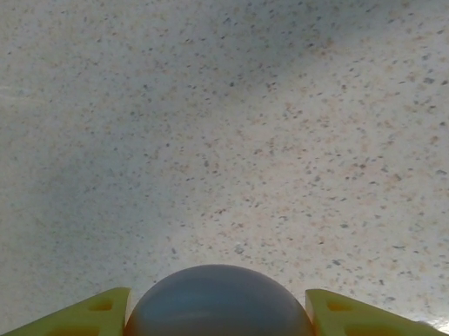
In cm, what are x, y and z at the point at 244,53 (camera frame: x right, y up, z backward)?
(1.4, 8.0, -24.1)

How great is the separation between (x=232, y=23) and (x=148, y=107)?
9.7 centimetres

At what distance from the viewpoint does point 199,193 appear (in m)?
0.273

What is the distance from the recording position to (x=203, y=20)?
0.828ft

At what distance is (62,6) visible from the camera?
0.319 meters

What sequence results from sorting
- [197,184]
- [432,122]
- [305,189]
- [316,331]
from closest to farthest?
[316,331]
[432,122]
[305,189]
[197,184]

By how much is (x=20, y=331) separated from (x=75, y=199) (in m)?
0.301

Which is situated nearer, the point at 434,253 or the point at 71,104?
the point at 434,253

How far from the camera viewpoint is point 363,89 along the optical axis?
0.683ft

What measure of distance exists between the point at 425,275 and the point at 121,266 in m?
0.256

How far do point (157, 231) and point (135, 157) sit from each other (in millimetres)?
69

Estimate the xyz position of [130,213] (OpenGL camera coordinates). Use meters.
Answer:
(-0.087, -0.042, -0.312)

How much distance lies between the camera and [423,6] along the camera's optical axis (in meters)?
0.189

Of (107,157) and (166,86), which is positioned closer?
(166,86)

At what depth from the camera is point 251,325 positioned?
2.95 inches

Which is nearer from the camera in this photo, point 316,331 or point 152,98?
point 316,331

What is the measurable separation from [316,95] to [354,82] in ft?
0.076

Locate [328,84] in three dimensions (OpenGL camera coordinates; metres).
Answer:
(0.066, 0.052, -0.217)

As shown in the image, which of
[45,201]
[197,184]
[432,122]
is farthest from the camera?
[45,201]

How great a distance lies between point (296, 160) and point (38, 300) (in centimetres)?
36.8

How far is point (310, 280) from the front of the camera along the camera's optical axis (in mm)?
238

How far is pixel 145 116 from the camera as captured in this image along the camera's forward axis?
0.948ft

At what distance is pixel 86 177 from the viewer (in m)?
0.334
